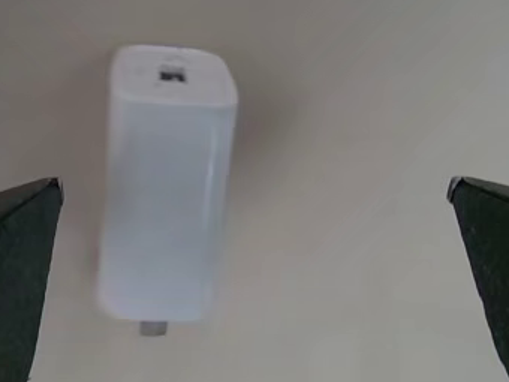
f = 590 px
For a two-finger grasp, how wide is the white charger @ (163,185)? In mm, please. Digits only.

22

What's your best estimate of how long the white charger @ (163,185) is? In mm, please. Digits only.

64

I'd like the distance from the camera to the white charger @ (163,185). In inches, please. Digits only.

4.2

